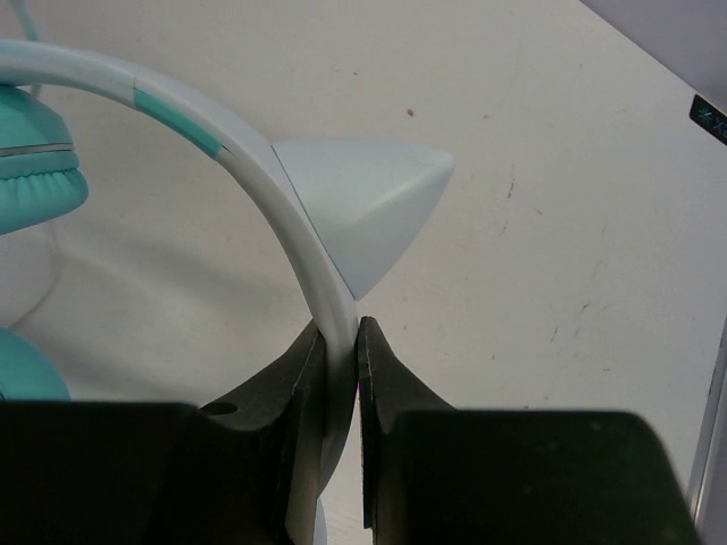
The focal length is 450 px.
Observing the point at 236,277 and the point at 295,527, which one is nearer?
the point at 295,527

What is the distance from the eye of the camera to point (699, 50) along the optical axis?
454mm

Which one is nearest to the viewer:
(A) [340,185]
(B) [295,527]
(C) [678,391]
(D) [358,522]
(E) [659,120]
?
(B) [295,527]

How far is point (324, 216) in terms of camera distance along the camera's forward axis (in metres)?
0.114

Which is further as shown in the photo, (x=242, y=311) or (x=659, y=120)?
(x=659, y=120)

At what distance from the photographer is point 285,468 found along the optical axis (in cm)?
6.6

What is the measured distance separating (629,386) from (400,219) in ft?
1.278

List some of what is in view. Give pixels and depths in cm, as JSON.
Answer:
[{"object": "headband", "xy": [182, 114], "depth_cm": 10.4}, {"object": "pointed cat ear", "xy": [364, 204], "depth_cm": 11.6}]

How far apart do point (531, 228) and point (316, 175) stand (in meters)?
0.327

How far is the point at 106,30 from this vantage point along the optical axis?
316 millimetres

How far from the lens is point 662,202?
45.0 cm

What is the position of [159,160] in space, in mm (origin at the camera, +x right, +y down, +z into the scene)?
(-146, -85, 315)

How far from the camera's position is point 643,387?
1.357 feet

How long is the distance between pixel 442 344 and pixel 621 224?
0.228 metres

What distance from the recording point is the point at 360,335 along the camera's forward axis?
0.422 feet

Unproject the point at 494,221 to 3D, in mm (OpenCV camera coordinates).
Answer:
(114, -50, 389)

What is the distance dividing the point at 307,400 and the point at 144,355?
0.252 metres

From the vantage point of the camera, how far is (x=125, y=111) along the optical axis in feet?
1.025
